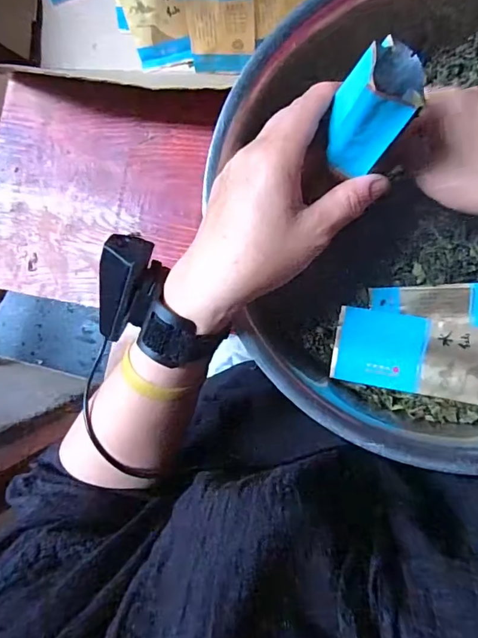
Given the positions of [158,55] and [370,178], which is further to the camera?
[158,55]

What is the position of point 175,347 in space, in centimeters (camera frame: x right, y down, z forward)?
(-3.8, 1.7, 27.3)

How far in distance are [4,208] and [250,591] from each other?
0.381 m

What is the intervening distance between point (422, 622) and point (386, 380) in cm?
14.8

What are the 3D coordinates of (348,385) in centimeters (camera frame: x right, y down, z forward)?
(8.2, 4.9, 34.8)

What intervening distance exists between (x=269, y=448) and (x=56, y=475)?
0.552ft

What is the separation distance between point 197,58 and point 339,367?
0.290m

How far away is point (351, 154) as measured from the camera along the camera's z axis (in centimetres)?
25.8

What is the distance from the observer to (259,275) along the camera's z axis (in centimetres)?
25.1

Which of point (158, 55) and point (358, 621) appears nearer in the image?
point (358, 621)

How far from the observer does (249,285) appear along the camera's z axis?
25.2 cm

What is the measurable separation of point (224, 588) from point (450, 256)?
25.9cm

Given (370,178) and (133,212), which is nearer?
(370,178)

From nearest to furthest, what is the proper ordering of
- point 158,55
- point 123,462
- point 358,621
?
point 358,621
point 123,462
point 158,55

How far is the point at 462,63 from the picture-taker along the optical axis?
0.343 meters

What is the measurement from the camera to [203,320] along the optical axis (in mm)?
265

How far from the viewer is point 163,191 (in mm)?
412

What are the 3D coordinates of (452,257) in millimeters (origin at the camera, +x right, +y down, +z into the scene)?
(156, -45, 331)

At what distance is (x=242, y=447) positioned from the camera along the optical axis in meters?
0.397

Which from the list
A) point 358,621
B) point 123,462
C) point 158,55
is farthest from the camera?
point 158,55

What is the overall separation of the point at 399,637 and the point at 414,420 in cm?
14.0

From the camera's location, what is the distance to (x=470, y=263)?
33.3cm

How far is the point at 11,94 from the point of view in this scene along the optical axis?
1.367ft
